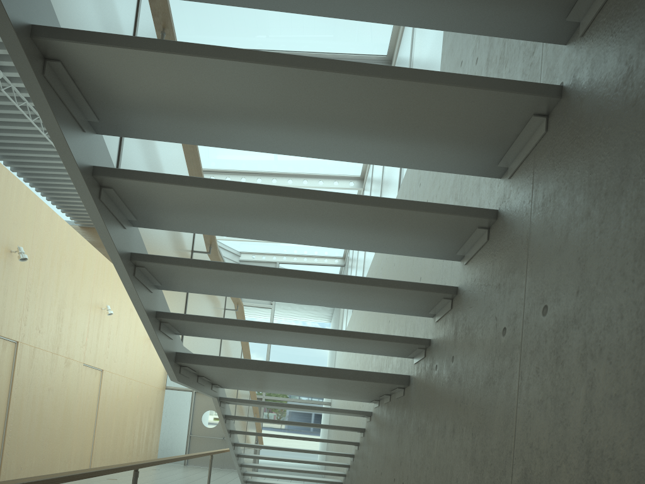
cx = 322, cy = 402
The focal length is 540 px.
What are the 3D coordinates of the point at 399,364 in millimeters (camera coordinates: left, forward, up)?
(-565, 3950, 278)

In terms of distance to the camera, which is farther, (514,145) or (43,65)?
(514,145)

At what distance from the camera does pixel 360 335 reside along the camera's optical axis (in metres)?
2.95

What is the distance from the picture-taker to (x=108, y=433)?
11058 millimetres

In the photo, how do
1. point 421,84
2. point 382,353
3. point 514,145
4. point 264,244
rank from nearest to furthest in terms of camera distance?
point 421,84
point 514,145
point 382,353
point 264,244

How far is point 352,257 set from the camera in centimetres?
1211

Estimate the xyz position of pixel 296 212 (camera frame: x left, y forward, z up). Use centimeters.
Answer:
(10, 211, 75)

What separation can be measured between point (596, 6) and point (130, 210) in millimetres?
1769

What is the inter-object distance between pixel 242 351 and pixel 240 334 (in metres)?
3.68

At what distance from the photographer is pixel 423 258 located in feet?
11.1

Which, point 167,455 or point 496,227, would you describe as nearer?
point 496,227

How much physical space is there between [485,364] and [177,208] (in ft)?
4.53

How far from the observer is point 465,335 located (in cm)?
228

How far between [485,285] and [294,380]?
6.47ft

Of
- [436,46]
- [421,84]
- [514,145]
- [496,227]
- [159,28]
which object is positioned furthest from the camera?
[436,46]

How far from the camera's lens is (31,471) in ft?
26.5

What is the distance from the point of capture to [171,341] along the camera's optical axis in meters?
3.28

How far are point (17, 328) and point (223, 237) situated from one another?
783 cm

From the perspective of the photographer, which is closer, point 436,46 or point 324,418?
point 436,46

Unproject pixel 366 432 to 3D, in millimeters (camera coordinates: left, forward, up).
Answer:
(-463, 5585, -317)

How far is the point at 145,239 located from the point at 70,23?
1.03 metres

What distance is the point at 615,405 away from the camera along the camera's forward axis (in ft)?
3.66

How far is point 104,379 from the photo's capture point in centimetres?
1058
